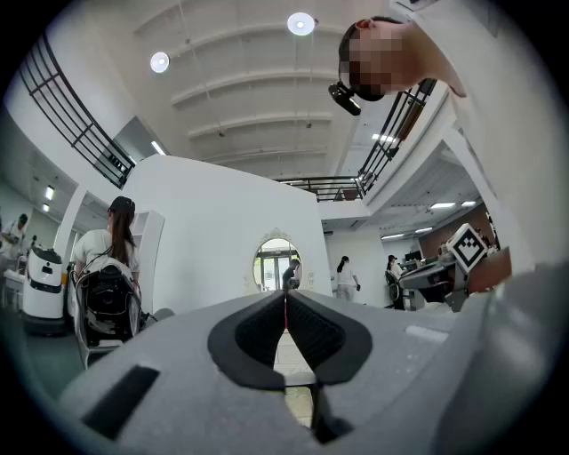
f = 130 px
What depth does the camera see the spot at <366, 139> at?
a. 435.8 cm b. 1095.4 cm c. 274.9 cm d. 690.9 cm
a. 435.8 cm
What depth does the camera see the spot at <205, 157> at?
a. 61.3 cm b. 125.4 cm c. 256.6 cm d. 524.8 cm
d. 524.8 cm
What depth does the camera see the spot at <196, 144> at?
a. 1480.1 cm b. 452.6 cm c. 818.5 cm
b. 452.6 cm
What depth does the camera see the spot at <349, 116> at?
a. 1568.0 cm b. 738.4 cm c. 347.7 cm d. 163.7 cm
c. 347.7 cm
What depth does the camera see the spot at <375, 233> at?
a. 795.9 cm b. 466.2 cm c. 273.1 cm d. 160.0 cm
b. 466.2 cm
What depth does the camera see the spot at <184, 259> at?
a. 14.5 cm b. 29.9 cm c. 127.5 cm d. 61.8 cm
c. 127.5 cm
